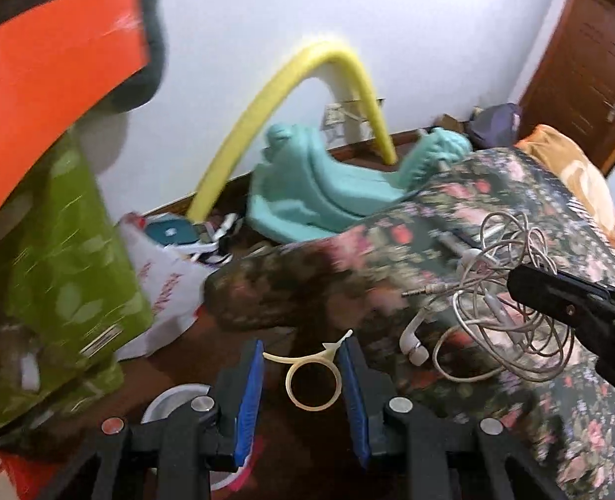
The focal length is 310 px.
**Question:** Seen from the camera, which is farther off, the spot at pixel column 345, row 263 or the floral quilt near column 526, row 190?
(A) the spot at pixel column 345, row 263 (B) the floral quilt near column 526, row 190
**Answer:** (B)

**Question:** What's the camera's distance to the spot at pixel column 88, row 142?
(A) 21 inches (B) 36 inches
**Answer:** (A)

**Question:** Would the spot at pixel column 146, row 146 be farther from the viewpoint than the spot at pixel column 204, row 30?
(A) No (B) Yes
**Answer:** (B)

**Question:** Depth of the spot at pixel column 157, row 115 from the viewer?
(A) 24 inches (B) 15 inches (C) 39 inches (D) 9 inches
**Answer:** (A)

